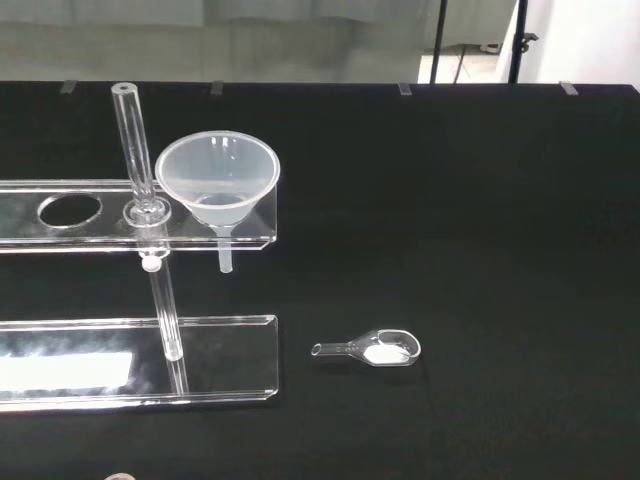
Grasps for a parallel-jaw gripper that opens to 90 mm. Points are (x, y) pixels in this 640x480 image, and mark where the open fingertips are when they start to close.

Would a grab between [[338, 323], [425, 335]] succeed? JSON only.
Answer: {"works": false, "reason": "slips"}

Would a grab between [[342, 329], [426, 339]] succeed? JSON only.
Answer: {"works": false, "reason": "slips"}

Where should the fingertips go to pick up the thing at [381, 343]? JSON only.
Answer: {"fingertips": [[340, 343], [425, 357]]}

